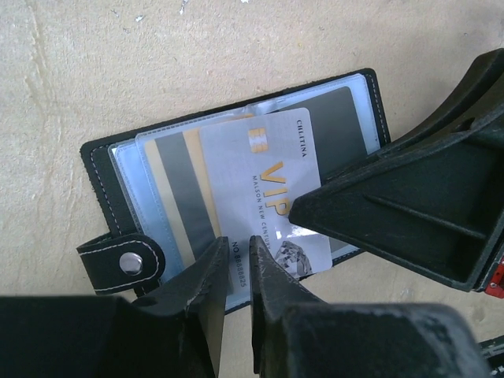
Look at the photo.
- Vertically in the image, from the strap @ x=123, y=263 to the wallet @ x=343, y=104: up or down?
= up
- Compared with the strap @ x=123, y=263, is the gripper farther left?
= nope
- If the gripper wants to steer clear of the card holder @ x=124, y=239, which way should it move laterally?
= right
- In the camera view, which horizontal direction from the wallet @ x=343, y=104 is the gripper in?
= left
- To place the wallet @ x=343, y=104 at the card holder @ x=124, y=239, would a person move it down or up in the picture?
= down
